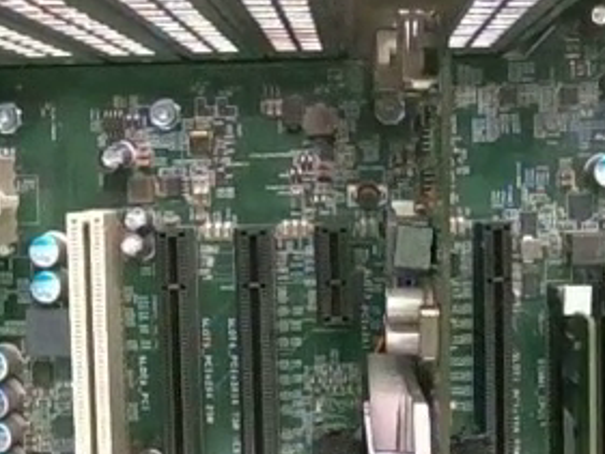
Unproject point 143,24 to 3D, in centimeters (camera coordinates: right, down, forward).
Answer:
(-3.1, -4.0, 16.9)

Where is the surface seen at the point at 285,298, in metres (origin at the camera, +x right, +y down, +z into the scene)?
(-0.004, 0.019, 0.225)

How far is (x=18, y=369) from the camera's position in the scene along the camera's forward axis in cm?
22.9

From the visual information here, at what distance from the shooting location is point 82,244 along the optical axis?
0.702ft

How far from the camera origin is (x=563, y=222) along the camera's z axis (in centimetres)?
21.8

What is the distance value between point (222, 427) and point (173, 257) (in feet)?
0.16

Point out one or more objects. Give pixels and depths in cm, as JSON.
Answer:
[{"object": "gpu", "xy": [403, 431], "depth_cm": 13.8}]

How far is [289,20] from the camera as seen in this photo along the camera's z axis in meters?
0.17

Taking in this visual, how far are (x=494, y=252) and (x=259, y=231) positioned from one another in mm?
60

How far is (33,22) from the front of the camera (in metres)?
0.16

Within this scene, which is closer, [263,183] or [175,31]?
[175,31]

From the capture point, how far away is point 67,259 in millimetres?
225

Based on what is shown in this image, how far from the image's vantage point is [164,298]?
0.22m

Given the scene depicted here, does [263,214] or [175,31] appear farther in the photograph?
[263,214]

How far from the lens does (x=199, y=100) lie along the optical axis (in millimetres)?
224

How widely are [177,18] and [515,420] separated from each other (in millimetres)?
135

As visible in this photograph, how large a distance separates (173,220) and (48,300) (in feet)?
0.12
